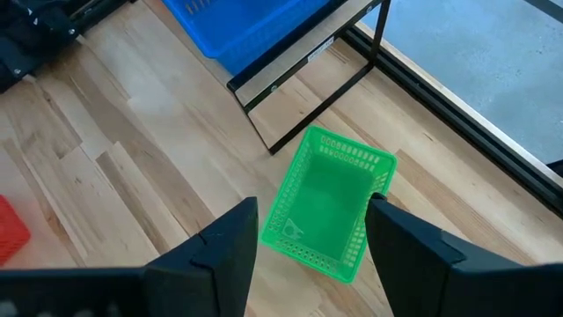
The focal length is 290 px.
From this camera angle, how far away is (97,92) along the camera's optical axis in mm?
472

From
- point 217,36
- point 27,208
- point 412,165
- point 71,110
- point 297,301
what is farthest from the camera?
point 71,110

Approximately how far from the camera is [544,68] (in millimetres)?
1319

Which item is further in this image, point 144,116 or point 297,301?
point 144,116

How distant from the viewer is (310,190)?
1.272 ft

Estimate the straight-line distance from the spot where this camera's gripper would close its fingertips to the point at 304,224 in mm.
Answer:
275

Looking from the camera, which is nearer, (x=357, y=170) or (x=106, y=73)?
(x=357, y=170)

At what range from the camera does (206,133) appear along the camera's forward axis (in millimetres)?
430

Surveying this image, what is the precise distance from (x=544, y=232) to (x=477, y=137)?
13.6 centimetres

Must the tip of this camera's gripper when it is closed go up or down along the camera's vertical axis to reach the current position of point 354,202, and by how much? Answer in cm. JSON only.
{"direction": "down", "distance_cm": 3.8}

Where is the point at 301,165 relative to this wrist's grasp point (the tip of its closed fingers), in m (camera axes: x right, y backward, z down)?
(0.007, -0.261, -0.010)

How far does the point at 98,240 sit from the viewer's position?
0.398 m

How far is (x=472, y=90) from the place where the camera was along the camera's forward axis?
1.322 meters

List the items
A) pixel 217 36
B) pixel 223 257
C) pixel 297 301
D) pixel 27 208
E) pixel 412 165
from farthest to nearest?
pixel 27 208
pixel 412 165
pixel 297 301
pixel 217 36
pixel 223 257

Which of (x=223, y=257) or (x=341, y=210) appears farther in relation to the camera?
(x=341, y=210)

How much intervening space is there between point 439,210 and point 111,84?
0.538 m

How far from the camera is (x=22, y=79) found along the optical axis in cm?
49.5

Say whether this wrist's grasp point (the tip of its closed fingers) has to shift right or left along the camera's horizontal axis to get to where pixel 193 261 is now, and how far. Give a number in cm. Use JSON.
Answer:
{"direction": "left", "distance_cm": 3.0}

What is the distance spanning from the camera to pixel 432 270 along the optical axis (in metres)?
0.065

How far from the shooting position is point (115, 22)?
1.685 ft

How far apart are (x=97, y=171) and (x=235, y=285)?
1.478ft

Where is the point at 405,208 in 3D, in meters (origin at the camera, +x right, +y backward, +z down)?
(0.154, -0.371, 0.063)

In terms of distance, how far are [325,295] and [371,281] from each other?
60 mm

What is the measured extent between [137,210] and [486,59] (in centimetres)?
161.1

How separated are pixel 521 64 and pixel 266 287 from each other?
1.614 m

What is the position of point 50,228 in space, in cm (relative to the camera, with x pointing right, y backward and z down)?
(-34.4, -41.0, 10.0)

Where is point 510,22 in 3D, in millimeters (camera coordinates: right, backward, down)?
(1109, -1405, -680)
